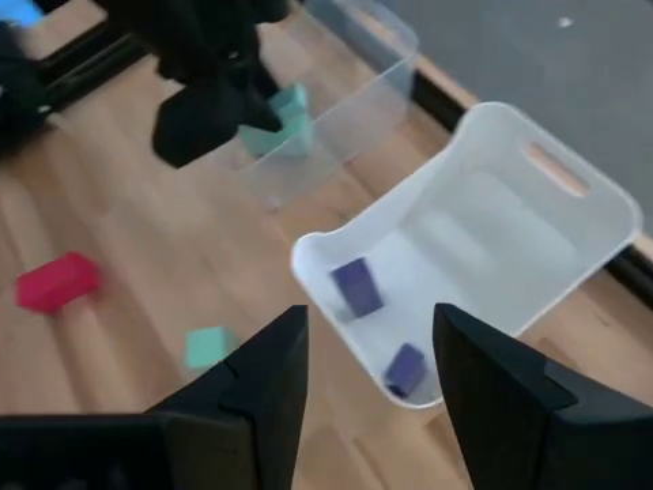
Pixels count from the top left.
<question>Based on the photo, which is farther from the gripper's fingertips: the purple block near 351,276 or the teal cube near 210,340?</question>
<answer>The teal cube</answer>
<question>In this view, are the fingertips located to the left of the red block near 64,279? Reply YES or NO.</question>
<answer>NO</answer>
